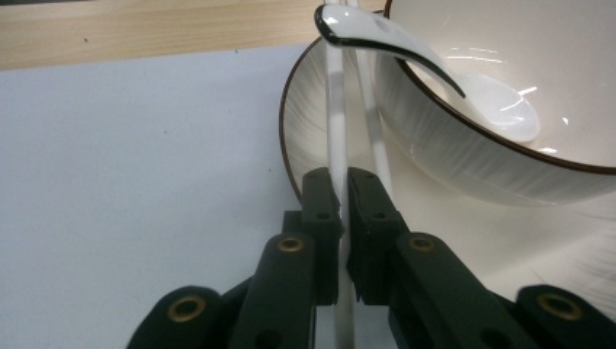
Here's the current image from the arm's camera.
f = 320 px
When you look at this photo, can you tell me which of the two, the spot at pixel (227, 311) or the chopstick at (336, 109), is positioned farther away from the camera that took it?
The farther one is the chopstick at (336, 109).
Give the pixel coordinates of a spoon.
(500, 103)
